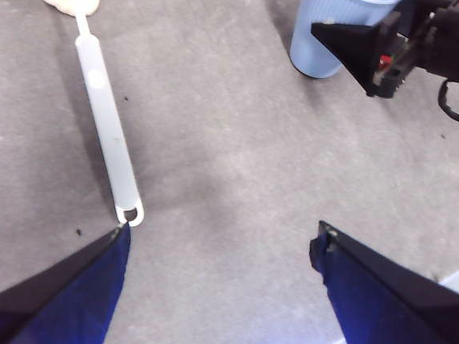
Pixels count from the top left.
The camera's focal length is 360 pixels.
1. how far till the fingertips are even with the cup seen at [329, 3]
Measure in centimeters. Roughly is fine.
About 21 centimeters.
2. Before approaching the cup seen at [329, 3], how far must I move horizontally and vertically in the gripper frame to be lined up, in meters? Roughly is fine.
Right 0.09 meters / up 0.09 meters.
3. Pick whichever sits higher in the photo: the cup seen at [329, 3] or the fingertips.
The cup seen at [329, 3].
